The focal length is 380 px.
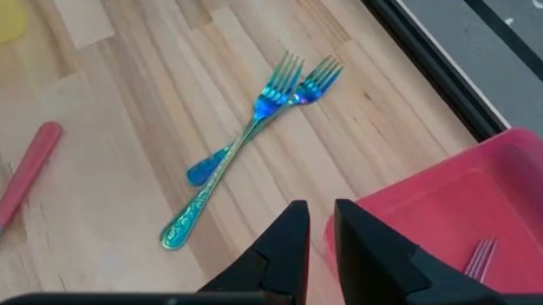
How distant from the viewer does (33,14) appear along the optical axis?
0.41 meters

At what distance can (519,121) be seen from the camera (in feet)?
4.31

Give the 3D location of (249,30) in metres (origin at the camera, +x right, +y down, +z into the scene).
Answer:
(-0.023, -0.129, 0.402)

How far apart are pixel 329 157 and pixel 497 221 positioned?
0.15 meters

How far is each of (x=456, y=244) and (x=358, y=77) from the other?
18.0 centimetres

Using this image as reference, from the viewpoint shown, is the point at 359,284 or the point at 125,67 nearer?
the point at 359,284

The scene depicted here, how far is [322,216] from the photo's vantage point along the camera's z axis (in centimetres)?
32.5

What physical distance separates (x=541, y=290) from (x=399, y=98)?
0.20 metres

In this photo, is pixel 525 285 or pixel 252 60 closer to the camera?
pixel 525 285

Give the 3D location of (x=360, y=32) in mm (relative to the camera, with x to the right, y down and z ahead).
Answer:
(95, -129, 403)

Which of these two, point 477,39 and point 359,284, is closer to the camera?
point 359,284

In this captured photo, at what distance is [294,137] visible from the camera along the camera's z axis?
0.35 m

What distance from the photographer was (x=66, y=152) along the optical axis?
347 mm

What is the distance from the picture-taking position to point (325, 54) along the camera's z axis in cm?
39.1

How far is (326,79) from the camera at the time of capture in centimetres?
37.7

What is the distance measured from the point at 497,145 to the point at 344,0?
0.750 ft

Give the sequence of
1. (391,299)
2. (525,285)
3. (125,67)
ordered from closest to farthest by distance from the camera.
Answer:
(391,299)
(525,285)
(125,67)

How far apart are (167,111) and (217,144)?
0.06 metres

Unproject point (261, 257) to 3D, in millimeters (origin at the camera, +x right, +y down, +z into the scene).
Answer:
(-2, 19, 70)

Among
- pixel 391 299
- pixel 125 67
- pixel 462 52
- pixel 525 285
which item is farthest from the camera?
pixel 462 52

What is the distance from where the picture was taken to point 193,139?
13.90 inches

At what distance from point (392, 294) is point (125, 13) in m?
0.42

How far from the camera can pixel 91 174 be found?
1.114 ft
